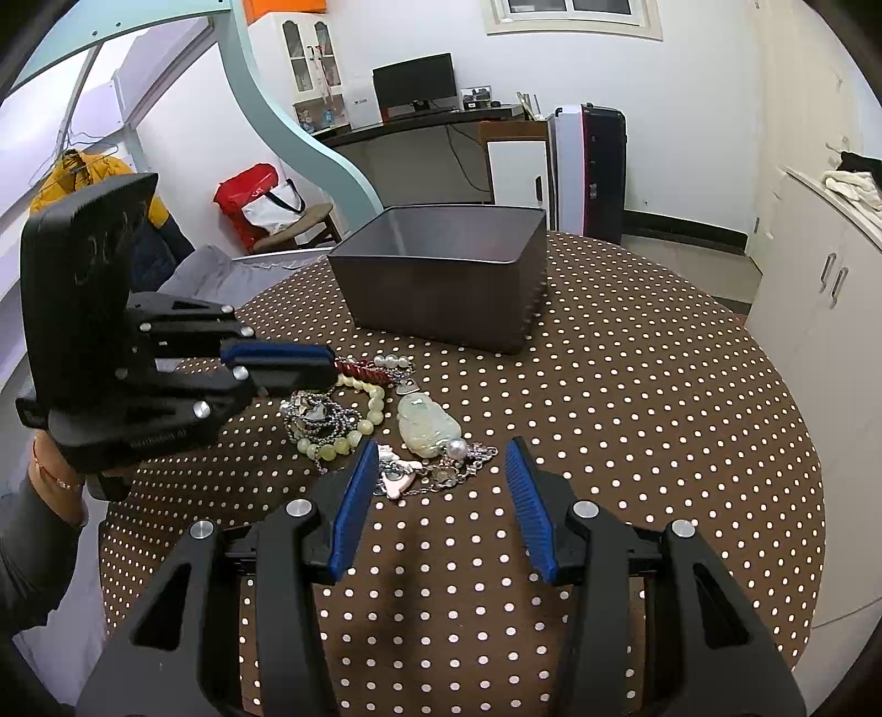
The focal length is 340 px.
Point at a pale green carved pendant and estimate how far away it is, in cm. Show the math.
Pixel: (423, 422)
Endpoints: (405, 443), (441, 407)
Size in the image = √((441 − 405)² + (443 − 407)²) = 51 px
True size ≈ 2.8 cm
Distance from the camera = focal length × true size ÷ size in the image = 340 × 2.8 ÷ 51 = 18.7 cm
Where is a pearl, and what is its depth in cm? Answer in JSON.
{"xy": [458, 450], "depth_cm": 16.5}
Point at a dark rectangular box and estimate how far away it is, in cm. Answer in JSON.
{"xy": [441, 298], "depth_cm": 21.2}
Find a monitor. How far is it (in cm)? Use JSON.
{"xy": [415, 83], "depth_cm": 151.1}
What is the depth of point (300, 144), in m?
0.658
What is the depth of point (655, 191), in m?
1.583
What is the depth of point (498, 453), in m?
0.171
